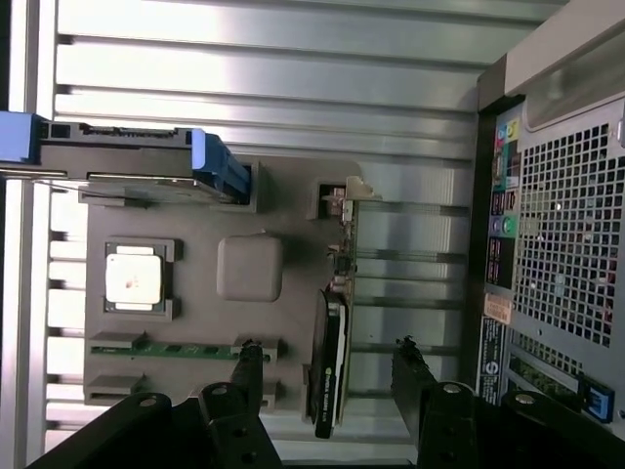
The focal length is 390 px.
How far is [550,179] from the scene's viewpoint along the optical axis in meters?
0.238

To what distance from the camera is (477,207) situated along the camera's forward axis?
304mm

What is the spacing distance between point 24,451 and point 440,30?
49.6 centimetres

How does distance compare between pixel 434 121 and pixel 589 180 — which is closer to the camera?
pixel 589 180

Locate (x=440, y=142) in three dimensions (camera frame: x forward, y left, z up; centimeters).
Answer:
(31.8, -10.7, 8.0)

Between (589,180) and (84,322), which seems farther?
(84,322)

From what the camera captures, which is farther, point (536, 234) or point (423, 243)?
point (423, 243)

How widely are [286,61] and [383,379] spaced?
0.277m

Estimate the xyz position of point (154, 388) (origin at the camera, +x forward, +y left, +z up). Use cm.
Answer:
(31.2, 12.8, -12.2)

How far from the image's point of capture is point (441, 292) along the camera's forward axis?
0.323 meters

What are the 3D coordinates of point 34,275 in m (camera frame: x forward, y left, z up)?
(0.315, 0.229, -0.030)

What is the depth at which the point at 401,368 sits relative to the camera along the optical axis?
0.459 ft

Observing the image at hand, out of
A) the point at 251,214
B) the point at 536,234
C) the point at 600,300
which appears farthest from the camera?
the point at 251,214

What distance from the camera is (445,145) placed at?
31.8 cm

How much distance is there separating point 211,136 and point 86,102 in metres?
0.225

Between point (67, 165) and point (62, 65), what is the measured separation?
0.214m

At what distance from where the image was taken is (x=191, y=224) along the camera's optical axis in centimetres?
30.9

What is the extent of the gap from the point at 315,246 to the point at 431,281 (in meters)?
0.102

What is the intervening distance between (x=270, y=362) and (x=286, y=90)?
217 mm

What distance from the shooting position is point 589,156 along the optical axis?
20.1cm

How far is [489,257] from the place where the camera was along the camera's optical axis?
30.0 cm

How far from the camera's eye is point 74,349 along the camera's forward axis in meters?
0.318

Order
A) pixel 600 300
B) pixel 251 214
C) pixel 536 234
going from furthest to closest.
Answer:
pixel 251 214 → pixel 536 234 → pixel 600 300
